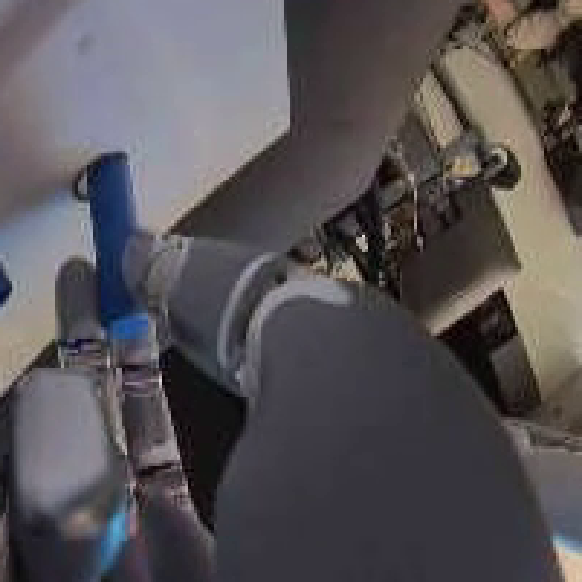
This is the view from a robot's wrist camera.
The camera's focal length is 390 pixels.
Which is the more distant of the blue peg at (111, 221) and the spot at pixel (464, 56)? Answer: the spot at pixel (464, 56)
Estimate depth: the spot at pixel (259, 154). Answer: 242 mm
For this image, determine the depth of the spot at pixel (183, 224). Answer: 245 mm
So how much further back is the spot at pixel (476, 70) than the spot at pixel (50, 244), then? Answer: 2546 mm
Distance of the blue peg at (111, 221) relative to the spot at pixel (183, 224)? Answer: 131 mm
